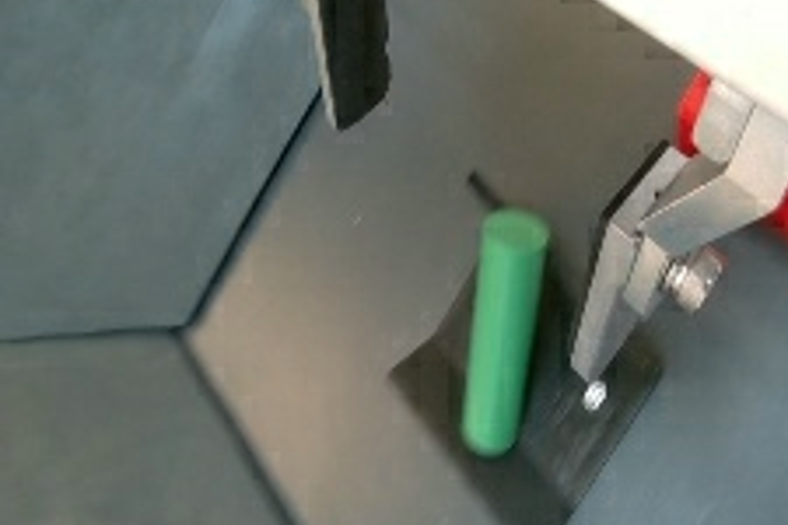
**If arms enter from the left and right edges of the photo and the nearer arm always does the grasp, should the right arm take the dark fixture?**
Yes.

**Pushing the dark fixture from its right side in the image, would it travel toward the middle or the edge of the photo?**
The middle.

